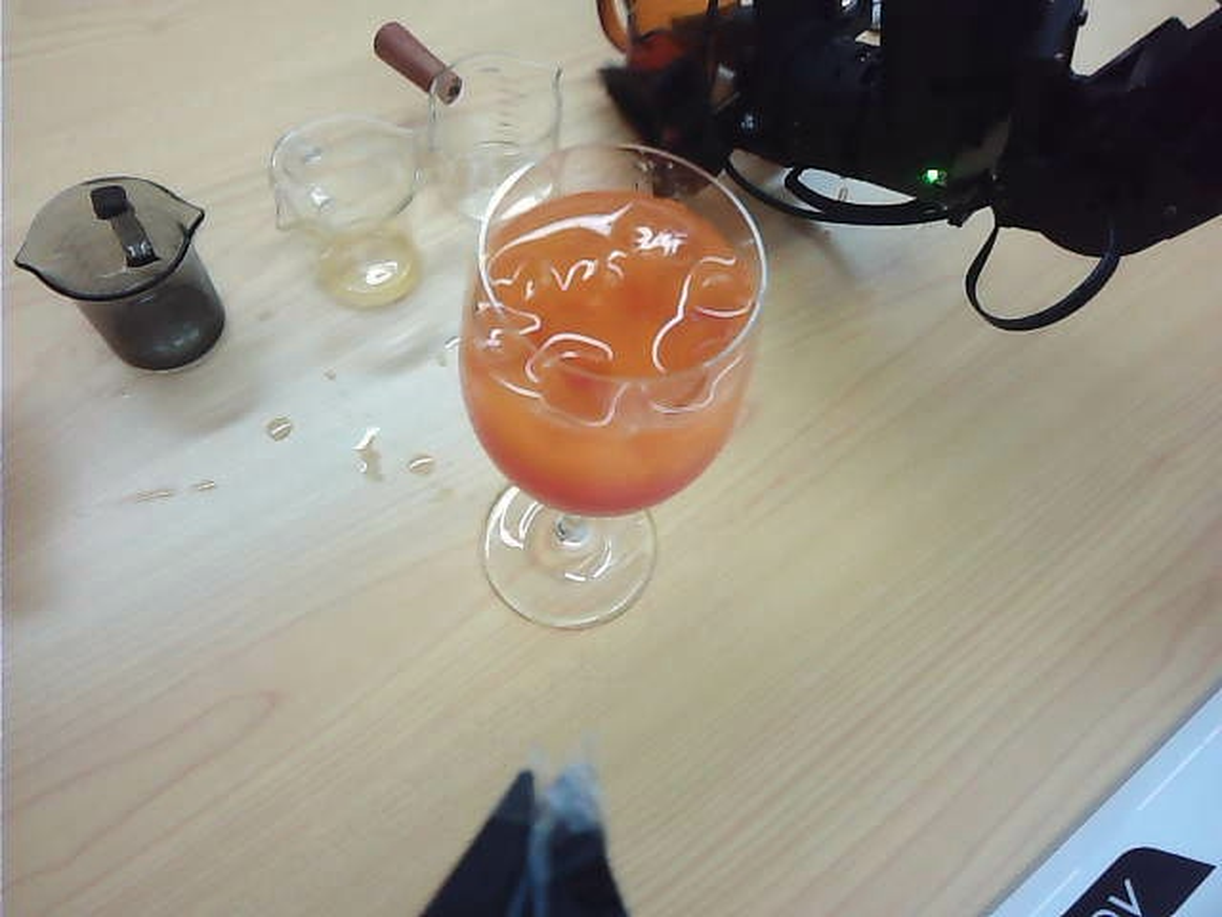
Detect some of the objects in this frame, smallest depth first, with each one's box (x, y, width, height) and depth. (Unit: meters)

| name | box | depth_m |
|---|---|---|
| wine glass | [460, 145, 306, 484] | 0.201 |
| small glass pitcher | [15, 178, 210, 193] | 0.374 |
| small glass pitcher | [269, 115, 151, 193] | 0.430 |
| wine glass | [430, 53, 131, 167] | 0.464 |

